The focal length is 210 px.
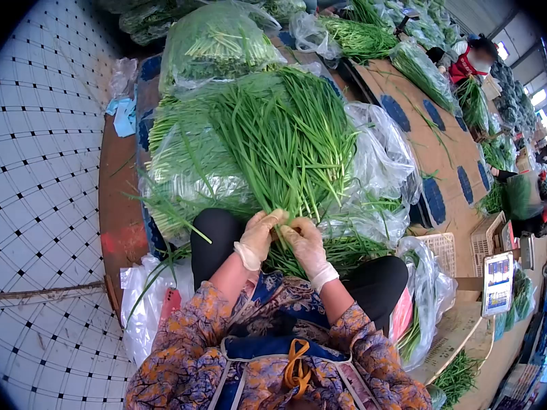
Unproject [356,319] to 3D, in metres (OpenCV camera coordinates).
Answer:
(0.150, 0.204, 0.316)

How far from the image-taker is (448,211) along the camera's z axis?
30.33 inches

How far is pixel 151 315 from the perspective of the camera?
510 millimetres

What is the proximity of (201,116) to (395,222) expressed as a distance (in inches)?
27.19

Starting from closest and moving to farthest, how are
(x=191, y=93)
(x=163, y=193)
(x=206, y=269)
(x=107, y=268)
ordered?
(x=206, y=269) → (x=163, y=193) → (x=191, y=93) → (x=107, y=268)

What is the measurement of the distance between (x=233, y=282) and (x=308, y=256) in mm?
144

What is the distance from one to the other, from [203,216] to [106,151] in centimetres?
85.9

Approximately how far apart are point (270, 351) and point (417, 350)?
576 millimetres

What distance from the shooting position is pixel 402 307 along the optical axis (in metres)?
0.544

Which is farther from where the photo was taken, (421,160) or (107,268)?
(421,160)

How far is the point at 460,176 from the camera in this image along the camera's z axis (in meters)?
0.877

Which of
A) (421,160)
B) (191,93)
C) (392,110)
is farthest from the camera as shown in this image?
(392,110)

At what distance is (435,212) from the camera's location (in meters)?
0.849

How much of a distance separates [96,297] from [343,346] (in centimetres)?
90.4

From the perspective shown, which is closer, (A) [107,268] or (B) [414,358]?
(B) [414,358]

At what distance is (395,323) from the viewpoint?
1.719ft

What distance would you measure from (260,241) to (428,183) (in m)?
0.942

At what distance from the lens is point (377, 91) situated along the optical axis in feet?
2.849

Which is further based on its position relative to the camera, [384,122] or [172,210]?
[384,122]

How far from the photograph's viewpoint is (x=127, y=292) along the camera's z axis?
50.2cm

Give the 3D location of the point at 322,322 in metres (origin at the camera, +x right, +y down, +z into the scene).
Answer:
(0.110, 0.265, 0.414)

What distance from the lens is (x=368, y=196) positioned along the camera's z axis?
620 mm

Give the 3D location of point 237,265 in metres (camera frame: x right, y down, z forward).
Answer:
(-0.066, 0.109, 0.368)
